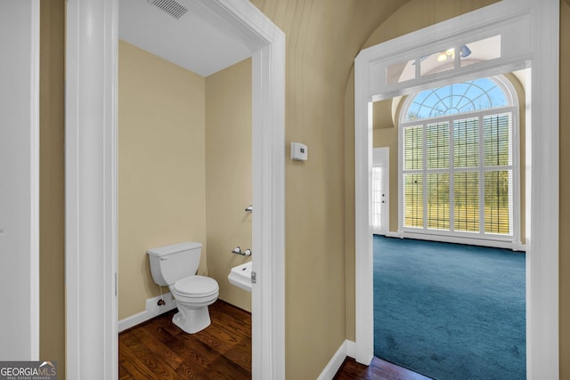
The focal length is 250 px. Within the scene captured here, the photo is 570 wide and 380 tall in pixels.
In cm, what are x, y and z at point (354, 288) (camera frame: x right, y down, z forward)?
(52, 75, 188)

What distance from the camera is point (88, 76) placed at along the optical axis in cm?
59

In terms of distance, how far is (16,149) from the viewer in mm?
504

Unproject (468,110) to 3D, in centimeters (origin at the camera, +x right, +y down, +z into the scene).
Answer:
(381, -164, 515)

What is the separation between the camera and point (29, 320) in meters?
0.53

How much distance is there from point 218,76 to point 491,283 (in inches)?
165

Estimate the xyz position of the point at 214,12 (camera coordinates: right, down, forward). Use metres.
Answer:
(-0.27, -0.67, 0.94)

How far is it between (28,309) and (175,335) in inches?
74.7

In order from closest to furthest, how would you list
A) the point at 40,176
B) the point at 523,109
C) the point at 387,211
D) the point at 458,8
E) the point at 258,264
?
1. the point at 40,176
2. the point at 258,264
3. the point at 458,8
4. the point at 523,109
5. the point at 387,211

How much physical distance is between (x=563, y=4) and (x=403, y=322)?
2.42 meters

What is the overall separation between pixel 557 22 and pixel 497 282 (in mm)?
3149

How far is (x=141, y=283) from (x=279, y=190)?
1.92m

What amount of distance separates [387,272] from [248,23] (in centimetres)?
360

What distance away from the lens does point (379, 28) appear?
1800mm

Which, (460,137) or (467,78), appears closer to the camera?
(467,78)

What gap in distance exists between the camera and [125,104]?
85.4 inches

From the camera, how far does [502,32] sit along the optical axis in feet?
4.65

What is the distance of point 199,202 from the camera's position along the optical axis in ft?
9.15

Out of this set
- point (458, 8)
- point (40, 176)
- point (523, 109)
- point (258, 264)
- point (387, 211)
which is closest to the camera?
point (40, 176)

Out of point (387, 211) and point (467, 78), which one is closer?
point (467, 78)

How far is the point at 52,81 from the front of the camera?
0.56m

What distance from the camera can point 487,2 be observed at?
145 centimetres
